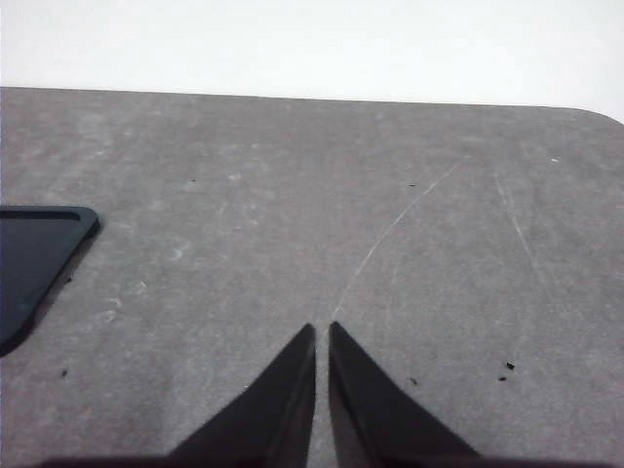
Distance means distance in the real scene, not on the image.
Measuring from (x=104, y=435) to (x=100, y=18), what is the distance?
0.59 metres

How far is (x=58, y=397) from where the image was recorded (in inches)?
9.19

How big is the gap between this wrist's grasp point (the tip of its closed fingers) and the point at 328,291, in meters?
0.20

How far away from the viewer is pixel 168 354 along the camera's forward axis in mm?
262

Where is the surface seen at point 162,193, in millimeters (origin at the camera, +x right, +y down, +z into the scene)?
(-150, -37, 419)

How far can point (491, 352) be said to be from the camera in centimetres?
27.8

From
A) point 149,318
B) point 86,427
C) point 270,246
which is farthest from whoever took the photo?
point 270,246

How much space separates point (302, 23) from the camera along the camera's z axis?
630 mm

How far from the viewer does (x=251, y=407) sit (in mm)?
79

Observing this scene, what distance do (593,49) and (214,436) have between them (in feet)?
2.60

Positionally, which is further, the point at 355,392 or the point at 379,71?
the point at 379,71

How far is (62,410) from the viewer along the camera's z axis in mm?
227

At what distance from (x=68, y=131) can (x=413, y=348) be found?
47.9 cm

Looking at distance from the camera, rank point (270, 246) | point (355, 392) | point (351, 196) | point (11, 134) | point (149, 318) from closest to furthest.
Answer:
point (355, 392) → point (149, 318) → point (270, 246) → point (351, 196) → point (11, 134)

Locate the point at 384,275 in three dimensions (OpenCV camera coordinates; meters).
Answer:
(0.050, 0.033, 0.337)

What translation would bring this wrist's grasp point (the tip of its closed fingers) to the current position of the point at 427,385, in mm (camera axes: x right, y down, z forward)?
(61, 59, 131)

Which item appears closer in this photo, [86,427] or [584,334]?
[86,427]

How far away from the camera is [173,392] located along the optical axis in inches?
9.46

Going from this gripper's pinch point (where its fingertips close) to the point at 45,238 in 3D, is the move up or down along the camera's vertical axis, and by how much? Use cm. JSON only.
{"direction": "up", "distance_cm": 2.5}

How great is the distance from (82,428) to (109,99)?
1.755ft

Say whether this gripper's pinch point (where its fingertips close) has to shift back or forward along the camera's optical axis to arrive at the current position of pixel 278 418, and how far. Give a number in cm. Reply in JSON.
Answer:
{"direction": "back", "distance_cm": 4.7}

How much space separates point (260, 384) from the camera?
0.09m

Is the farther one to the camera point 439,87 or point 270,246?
point 439,87

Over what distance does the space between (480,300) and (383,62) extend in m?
0.46

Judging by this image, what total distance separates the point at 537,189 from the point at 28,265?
47.5 centimetres

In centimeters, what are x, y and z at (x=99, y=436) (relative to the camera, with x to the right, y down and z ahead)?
(-10.8, 10.1, 21.7)

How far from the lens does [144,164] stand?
18.40 inches
